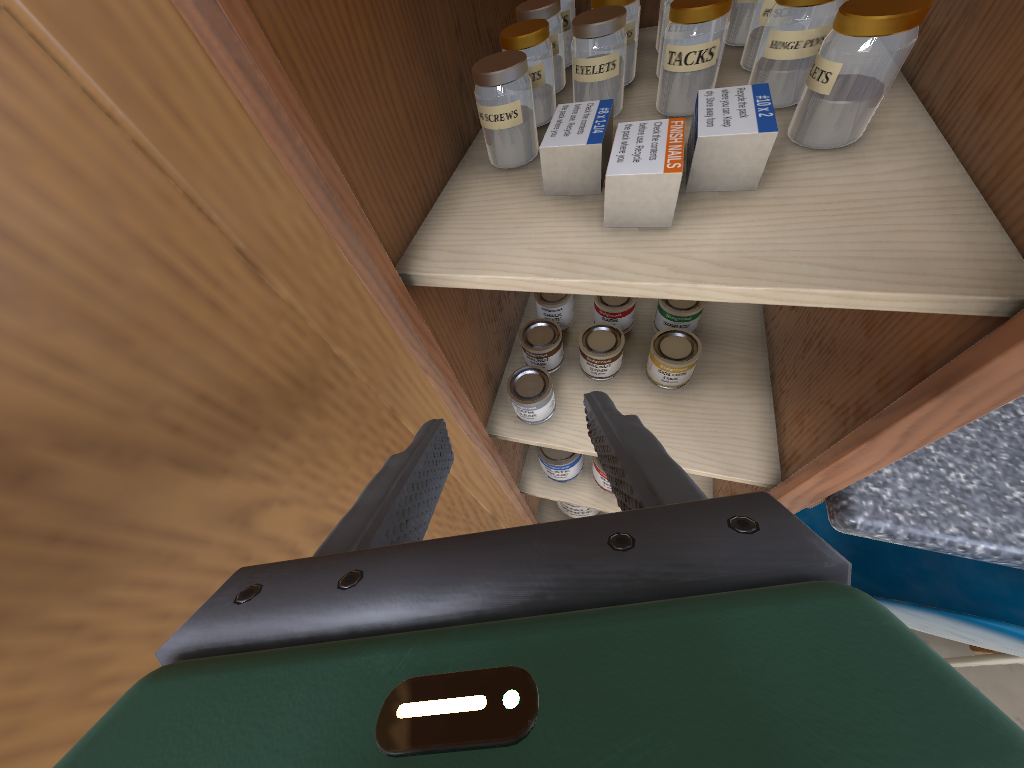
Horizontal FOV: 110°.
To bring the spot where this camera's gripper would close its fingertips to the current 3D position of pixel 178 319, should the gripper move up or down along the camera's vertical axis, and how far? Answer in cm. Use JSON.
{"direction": "up", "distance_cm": 5.2}

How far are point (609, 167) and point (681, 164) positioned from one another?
0.170ft

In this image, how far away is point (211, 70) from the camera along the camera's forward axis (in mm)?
161

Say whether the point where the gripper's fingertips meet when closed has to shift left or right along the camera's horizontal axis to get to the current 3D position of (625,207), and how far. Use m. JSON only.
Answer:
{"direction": "right", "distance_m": 0.090}

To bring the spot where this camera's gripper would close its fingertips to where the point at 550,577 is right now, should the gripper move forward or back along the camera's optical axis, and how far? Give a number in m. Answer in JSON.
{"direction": "back", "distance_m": 0.126}

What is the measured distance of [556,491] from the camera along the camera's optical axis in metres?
0.883

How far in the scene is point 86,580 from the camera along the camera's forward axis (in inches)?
6.03

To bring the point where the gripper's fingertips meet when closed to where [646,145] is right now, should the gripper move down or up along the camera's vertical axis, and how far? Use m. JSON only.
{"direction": "up", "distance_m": 0.213}

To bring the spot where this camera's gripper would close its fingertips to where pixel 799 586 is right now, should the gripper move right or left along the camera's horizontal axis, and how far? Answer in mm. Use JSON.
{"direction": "right", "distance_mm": 37}

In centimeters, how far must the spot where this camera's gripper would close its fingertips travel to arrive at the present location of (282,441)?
15.7

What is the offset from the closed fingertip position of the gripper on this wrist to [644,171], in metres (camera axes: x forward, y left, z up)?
(0.085, -0.097, 0.181)

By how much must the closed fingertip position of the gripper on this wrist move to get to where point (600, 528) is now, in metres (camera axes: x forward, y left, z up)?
(-0.117, -0.014, -0.005)

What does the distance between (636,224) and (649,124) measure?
87mm

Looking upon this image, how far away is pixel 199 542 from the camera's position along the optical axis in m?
0.193

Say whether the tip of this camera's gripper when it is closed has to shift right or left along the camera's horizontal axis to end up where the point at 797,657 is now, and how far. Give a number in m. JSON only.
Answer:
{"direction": "right", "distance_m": 0.030}

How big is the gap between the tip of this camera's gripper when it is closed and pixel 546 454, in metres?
0.649

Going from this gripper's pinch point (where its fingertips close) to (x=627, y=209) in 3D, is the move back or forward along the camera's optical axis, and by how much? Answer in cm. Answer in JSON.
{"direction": "forward", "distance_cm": 10.9}

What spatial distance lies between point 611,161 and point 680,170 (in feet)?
0.177

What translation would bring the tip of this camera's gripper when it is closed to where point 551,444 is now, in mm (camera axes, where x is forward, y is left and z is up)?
(404, -62, -77)

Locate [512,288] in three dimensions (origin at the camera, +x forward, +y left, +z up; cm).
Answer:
(31.0, 0.0, 8.2)
